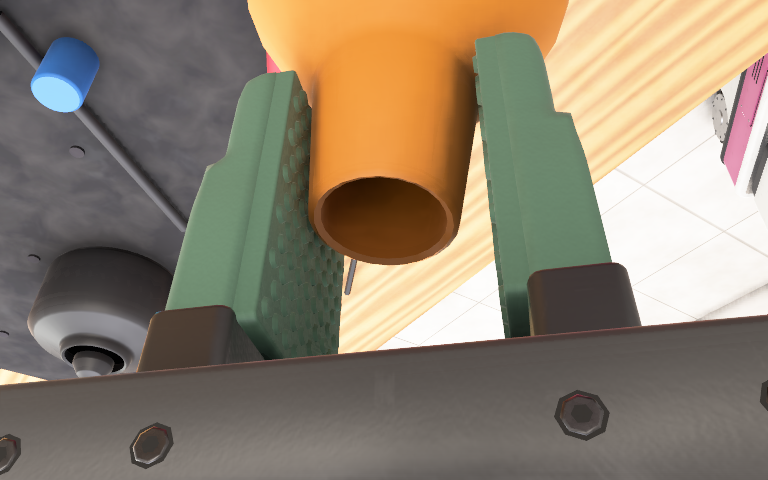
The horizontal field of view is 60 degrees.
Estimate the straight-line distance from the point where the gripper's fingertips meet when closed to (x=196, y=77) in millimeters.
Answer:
498

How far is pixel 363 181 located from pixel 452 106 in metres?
0.026

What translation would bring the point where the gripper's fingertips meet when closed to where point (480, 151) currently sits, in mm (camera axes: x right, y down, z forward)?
(92, -67, 529)

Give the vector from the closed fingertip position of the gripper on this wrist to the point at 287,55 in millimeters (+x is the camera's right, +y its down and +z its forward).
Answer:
(-23, -16, 2)

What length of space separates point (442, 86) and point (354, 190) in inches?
1.05

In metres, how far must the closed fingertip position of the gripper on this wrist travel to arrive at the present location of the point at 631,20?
0.485

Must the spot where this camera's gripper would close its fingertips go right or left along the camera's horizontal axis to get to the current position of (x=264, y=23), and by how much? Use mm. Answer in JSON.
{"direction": "left", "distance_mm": 29}

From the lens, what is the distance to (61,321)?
28.91 inches

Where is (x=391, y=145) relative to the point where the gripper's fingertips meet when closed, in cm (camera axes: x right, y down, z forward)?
(-0.3, 0.7, -3.0)

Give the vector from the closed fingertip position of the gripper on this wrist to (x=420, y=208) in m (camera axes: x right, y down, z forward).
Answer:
(0.003, 0.015, -0.008)

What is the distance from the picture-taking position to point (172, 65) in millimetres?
573

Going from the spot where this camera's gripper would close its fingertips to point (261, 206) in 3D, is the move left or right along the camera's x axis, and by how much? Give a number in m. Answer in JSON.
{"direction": "left", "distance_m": 0.022}

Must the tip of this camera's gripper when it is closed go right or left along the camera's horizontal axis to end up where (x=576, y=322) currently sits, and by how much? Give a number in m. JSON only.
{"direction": "right", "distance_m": 0.017}

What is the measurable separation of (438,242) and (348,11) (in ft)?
0.142

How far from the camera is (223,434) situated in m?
0.068

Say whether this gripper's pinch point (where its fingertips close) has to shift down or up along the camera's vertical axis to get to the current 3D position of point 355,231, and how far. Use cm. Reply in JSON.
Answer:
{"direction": "down", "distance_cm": 1.9}

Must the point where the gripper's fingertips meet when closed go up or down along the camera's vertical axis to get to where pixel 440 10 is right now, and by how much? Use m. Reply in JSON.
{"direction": "up", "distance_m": 0.018}

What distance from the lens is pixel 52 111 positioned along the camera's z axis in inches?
24.21

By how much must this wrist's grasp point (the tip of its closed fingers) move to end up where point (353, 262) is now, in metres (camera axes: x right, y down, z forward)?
(-0.040, 0.048, 0.663)

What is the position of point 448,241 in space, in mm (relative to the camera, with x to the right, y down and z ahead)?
(11, 0, 109)
